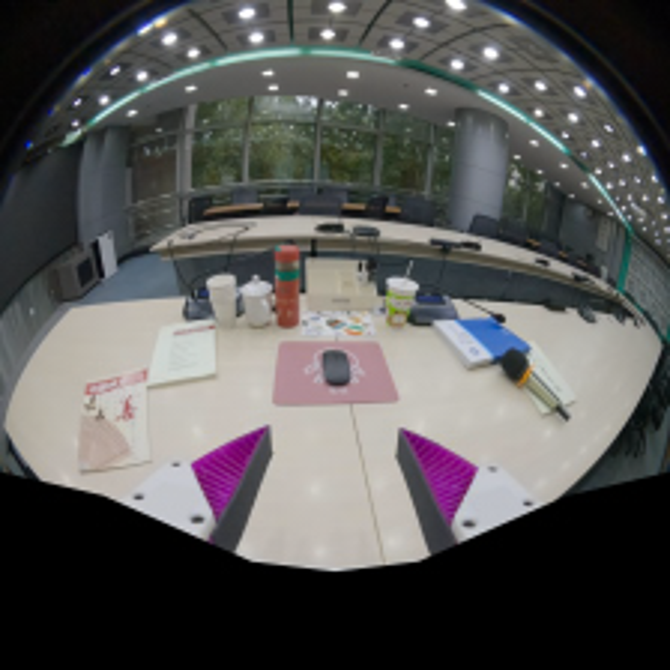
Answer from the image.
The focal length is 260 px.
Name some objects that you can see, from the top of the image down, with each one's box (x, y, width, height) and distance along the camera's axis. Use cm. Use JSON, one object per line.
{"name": "red cylindrical container", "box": [275, 245, 24, 84], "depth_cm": 62.1}
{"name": "beige box", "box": [305, 257, 75, 54], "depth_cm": 83.8}
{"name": "white teapot", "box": [242, 275, 30, 51], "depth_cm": 65.4}
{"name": "white cup", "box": [206, 275, 30, 54], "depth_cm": 62.7}
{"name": "green drink cup", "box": [386, 278, 33, 48], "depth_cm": 68.8}
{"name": "white paper booklet", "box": [302, 311, 72, 27], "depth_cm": 75.1}
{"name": "blue book", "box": [434, 317, 95, 51], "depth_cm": 69.5}
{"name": "white paper booklet", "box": [150, 320, 65, 66], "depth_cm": 58.8}
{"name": "white paper booklet", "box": [434, 320, 60, 48], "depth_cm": 71.8}
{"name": "pink mouse pad", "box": [272, 341, 126, 66], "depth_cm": 58.8}
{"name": "white paper booklet", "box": [523, 341, 51, 75], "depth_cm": 64.0}
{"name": "black microphone", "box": [500, 347, 71, 75], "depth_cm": 55.9}
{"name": "black computer mouse", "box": [323, 350, 27, 36], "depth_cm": 60.2}

